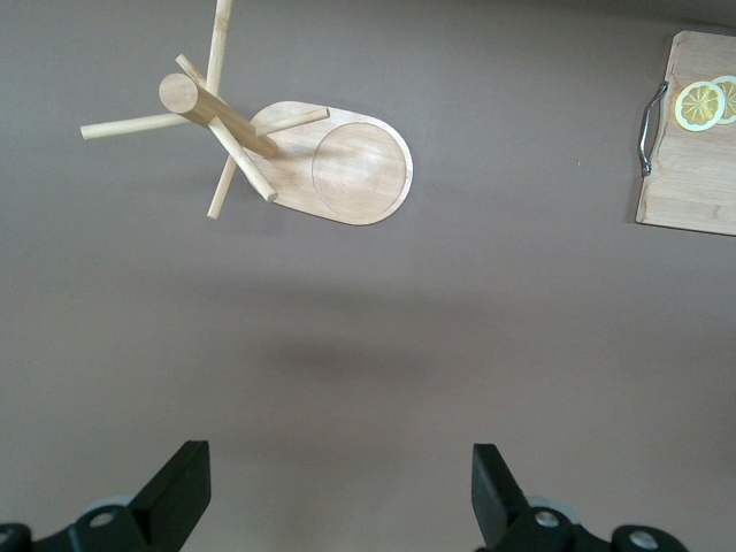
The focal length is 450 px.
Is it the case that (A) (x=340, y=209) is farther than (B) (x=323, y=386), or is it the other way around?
(B) (x=323, y=386)

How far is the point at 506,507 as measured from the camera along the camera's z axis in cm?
11.3

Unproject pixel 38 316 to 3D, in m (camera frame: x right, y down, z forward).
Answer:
(-0.441, 0.048, 0.585)

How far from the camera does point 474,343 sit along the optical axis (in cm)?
61.1

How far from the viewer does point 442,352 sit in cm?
61.2

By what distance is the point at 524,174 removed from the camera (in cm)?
57.3

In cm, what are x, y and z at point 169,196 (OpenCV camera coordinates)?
(-25.7, -10.8, 56.4)

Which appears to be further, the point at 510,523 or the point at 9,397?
the point at 9,397

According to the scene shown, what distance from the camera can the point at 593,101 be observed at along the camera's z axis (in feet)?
1.83

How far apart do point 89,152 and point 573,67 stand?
613 millimetres

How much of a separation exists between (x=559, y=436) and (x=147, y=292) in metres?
0.61

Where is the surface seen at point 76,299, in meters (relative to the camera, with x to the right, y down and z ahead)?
(-0.389, 0.025, 0.583)

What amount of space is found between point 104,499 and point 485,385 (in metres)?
0.57

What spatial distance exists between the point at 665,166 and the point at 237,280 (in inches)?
22.33

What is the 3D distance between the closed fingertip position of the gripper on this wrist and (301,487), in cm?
54.0

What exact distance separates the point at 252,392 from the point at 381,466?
0.697ft

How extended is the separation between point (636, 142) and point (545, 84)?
0.14 meters

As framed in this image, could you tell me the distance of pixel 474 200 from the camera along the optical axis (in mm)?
577

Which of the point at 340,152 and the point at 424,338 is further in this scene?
the point at 424,338

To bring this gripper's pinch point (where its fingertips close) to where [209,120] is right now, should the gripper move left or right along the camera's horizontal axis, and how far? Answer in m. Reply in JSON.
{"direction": "left", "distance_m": 0.105}

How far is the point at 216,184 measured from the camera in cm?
56.3

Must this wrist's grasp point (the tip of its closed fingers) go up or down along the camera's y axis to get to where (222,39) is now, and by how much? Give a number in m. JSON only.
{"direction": "up", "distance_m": 0.229}

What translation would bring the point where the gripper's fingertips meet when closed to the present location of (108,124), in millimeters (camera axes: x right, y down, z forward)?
(-177, -173, 150)

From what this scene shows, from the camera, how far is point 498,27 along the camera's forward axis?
0.54 metres

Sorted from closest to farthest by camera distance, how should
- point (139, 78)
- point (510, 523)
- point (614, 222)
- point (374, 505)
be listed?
point (510, 523)
point (139, 78)
point (614, 222)
point (374, 505)

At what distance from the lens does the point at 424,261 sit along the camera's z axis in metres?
0.59

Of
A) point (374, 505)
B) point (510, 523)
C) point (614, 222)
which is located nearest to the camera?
point (510, 523)
